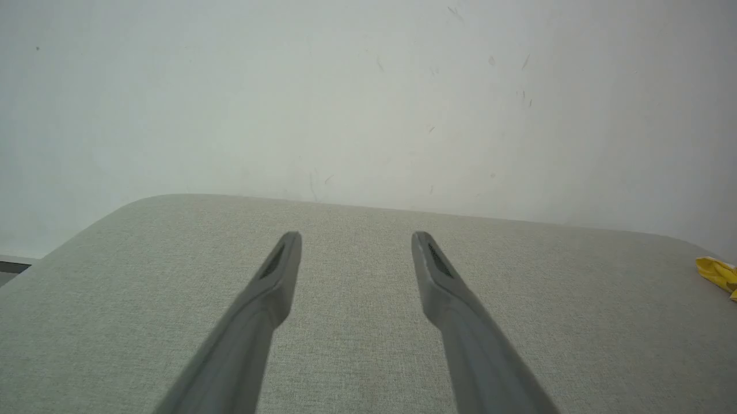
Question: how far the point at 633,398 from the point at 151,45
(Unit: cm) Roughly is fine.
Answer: approximately 80 cm

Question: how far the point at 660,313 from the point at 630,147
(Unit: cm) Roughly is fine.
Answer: approximately 46 cm

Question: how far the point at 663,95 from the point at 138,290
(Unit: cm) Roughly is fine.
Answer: approximately 91 cm

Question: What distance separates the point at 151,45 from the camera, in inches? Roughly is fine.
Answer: approximately 20 in

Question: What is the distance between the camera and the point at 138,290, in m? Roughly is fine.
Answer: approximately 0.27 m

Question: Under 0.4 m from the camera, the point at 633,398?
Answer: yes

